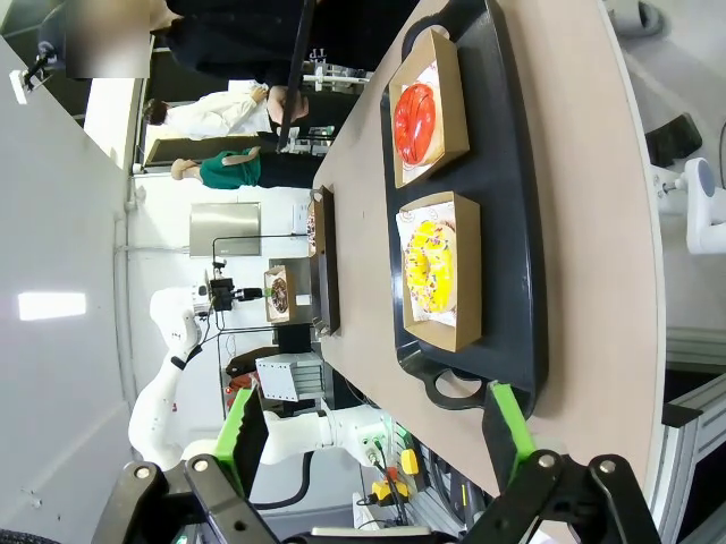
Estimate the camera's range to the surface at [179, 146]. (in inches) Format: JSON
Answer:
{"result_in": 180.6}
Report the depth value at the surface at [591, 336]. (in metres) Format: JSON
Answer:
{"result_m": 0.248}
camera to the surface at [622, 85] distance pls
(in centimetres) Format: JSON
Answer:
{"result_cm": 20.0}
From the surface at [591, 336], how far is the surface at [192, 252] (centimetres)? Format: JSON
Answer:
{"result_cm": 467.5}
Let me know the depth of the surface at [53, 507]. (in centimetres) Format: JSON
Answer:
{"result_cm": 192.6}
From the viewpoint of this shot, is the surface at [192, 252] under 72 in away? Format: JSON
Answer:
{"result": false}
